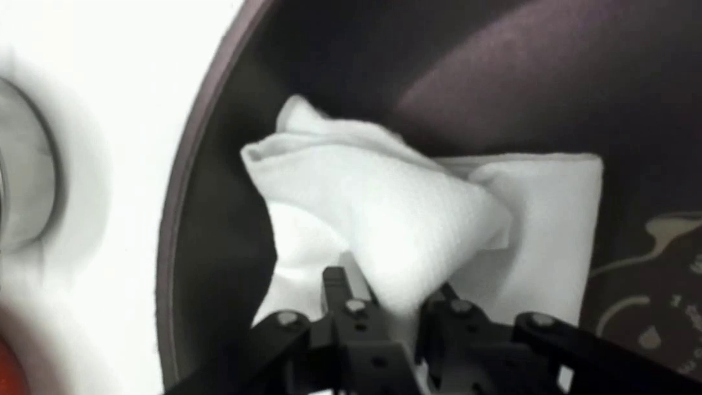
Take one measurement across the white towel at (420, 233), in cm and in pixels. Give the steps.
True size ≈ 11.0 cm
Endpoints: (268, 206), (589, 263)
Size in pixels = √((589 - 268)² + (263 - 206)²) = 326 px
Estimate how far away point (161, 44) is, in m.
0.20
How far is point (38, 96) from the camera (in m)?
0.23
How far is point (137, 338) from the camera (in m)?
0.25
